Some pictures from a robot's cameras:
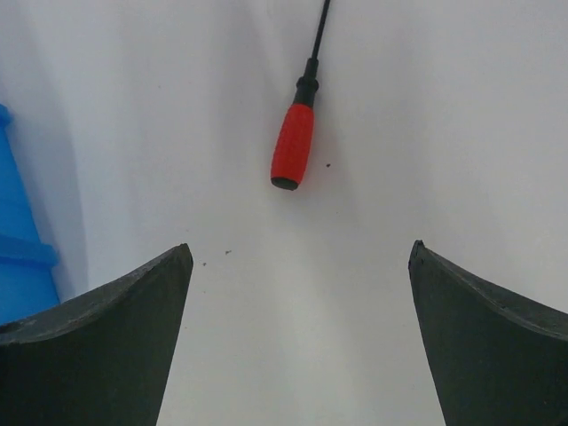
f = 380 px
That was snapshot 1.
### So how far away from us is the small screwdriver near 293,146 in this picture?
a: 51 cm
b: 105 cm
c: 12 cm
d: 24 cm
d

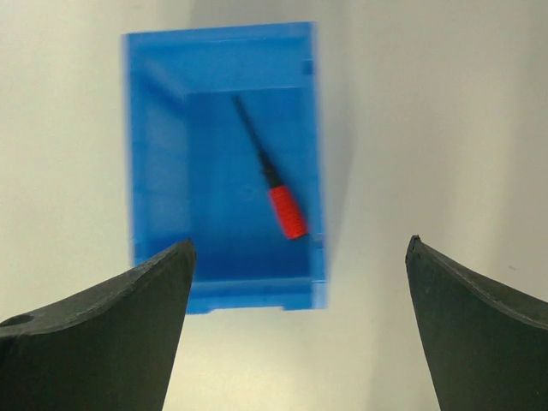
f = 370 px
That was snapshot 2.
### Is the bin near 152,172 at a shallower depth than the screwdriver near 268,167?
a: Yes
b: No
a

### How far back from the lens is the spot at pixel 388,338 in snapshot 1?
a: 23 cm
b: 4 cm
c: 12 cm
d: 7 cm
a

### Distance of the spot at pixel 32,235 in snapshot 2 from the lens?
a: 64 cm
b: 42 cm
b

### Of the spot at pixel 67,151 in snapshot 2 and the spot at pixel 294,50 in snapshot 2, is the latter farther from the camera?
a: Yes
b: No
b

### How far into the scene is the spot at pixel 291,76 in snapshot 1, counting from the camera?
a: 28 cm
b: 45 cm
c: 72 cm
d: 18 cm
a

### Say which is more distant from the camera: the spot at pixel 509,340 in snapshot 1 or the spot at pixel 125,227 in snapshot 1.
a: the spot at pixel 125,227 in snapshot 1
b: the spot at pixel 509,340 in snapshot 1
a

